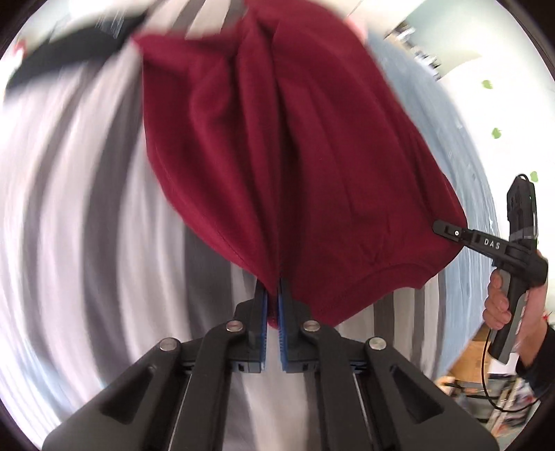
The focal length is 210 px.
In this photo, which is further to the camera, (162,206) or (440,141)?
(440,141)

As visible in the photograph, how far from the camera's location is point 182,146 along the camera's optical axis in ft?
0.460

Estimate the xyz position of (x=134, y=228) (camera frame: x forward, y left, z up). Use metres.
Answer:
(0.156, 0.119, -0.002)

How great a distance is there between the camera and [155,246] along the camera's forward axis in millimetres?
161

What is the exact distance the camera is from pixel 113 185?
0.510 ft

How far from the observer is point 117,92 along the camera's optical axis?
0.550ft

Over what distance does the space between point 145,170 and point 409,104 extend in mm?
641

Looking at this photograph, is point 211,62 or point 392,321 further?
point 392,321

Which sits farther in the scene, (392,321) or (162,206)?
(392,321)

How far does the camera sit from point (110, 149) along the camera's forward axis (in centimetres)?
15.8

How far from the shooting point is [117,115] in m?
0.165

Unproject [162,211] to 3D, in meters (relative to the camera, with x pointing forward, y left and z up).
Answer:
(0.167, 0.095, 0.014)

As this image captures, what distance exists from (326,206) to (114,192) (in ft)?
0.634

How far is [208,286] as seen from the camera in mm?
168

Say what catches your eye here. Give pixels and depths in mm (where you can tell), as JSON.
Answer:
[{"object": "black folded garment", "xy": [66, 58]}, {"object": "dark red garment", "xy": [295, 156], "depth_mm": 169}]

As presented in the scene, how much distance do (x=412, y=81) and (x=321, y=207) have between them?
80.8cm

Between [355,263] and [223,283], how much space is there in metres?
0.118

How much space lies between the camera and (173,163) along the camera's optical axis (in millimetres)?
136
